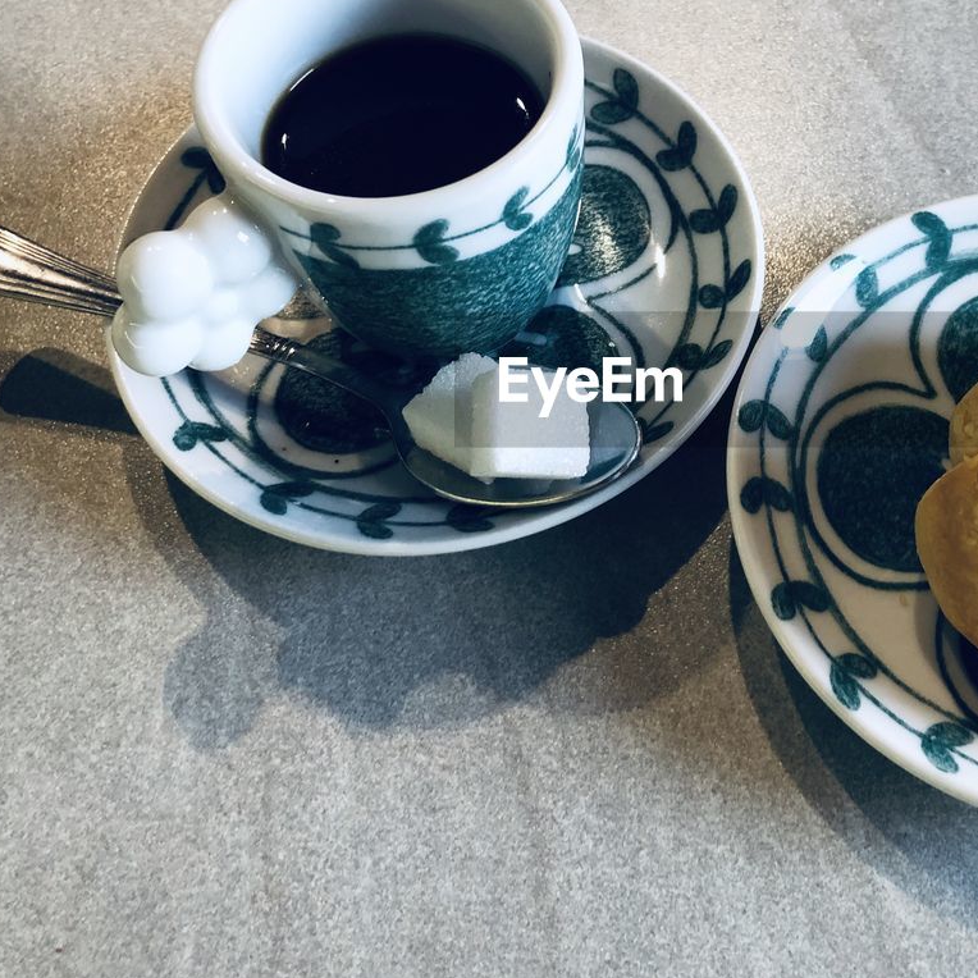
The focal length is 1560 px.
Please work out how wide the white flower ornament is.
=> 2.9 centimetres
How distant is the white flower ornament located at column 197, row 291 from the metal spoon located at column 99, row 296?
=> 4.7 centimetres
In terms of distance to the camera, which is greater: the metal spoon or the white flower ornament?
=> The metal spoon
